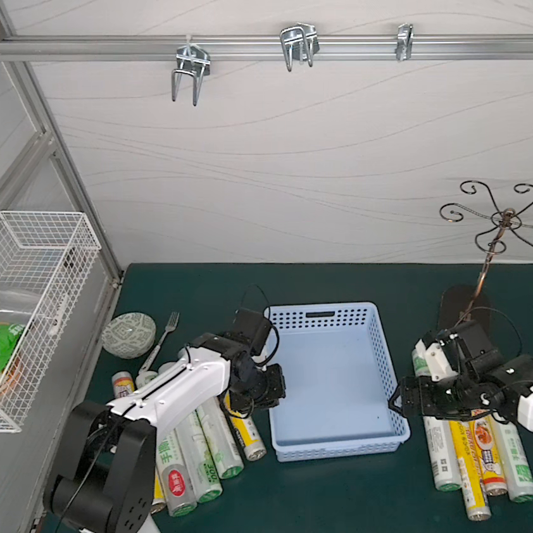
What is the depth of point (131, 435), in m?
0.464
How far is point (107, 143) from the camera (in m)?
0.978
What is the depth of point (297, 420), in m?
0.938
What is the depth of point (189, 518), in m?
0.825
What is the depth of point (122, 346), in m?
1.056
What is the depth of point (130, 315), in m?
1.064
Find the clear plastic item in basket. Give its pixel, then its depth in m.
(6, 305), 0.637 m
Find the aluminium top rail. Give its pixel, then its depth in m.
(309, 46), 0.755 m
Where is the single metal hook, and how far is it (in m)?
(403, 50), 0.794 m
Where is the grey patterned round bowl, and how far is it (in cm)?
(125, 335), 106.4 cm
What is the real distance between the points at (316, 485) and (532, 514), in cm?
39.4
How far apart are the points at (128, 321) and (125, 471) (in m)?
0.668
